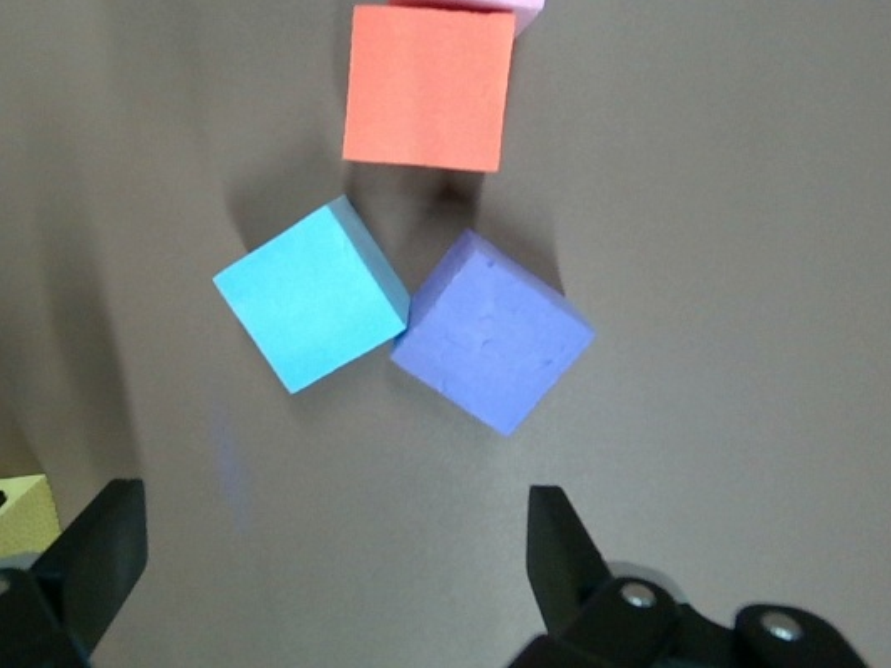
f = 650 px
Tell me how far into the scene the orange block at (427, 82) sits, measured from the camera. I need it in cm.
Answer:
25.1 centimeters
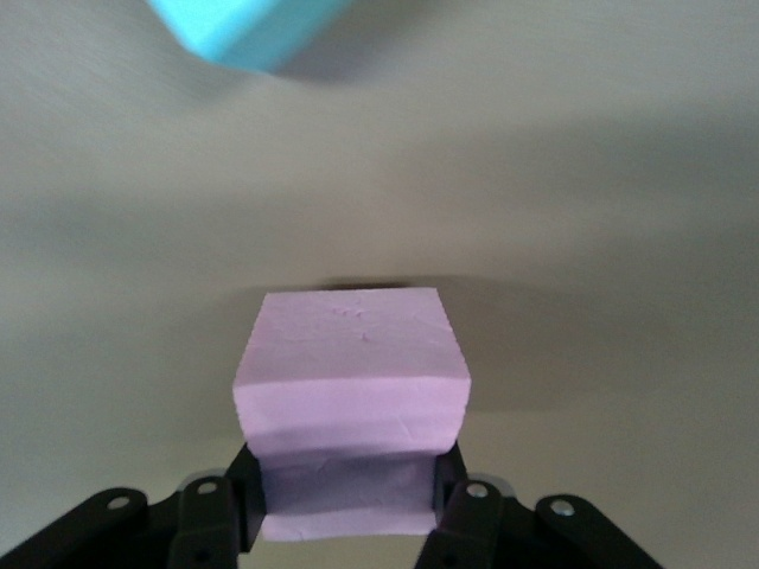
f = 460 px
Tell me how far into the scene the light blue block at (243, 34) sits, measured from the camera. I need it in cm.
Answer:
11.3 centimeters
